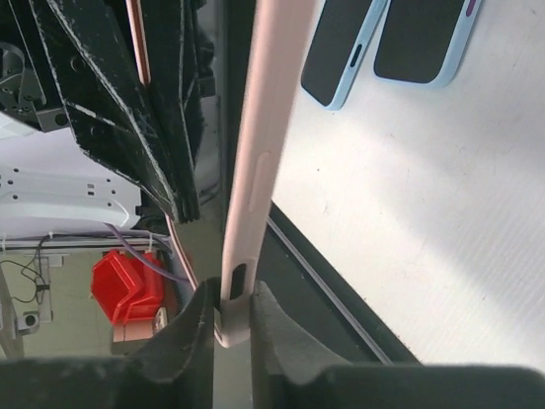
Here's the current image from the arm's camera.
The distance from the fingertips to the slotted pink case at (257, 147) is 7.7 centimeters.
